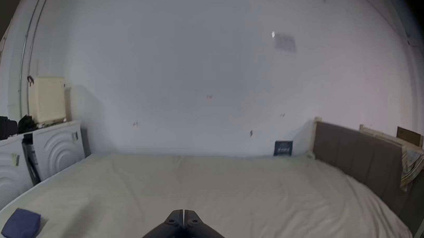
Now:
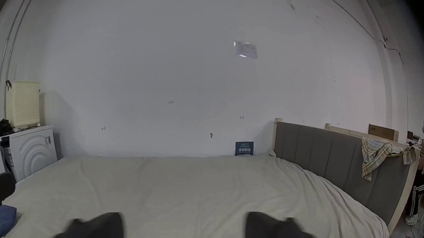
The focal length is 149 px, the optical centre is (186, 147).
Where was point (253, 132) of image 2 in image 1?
[293, 131]
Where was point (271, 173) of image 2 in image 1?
[315, 178]
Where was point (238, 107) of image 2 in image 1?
[278, 104]
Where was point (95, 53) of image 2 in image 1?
[124, 46]
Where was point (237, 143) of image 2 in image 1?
[276, 142]
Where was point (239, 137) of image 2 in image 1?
[279, 136]
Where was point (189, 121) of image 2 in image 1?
[228, 118]
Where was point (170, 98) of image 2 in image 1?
[208, 93]
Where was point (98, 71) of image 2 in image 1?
[128, 64]
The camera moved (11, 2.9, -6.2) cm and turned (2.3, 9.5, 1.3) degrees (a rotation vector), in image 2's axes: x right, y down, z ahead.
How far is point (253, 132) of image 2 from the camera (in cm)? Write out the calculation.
In image 1: (293, 131)
Lens distortion: too large to triangulate
Estimated depth ≈ 124.2 cm
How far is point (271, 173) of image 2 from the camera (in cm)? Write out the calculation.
In image 1: (315, 178)
Lens distortion: too large to triangulate
Estimated depth ≈ 78.2 cm
